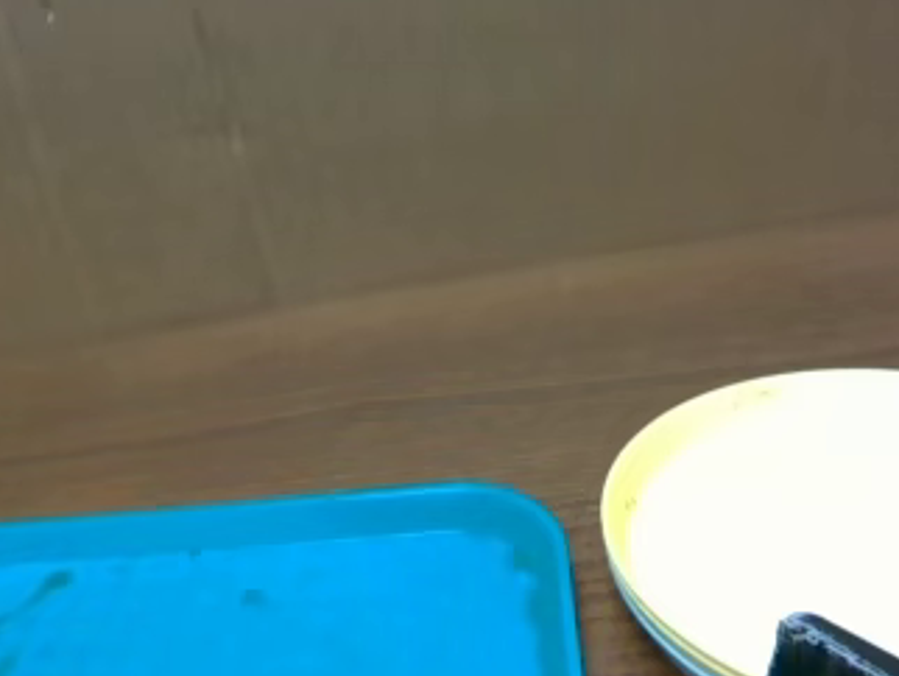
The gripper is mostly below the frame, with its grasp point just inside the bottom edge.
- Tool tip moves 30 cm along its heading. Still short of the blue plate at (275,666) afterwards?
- No.
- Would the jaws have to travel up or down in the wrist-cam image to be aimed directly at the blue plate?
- Down.
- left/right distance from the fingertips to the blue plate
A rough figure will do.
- Left: 2 cm.
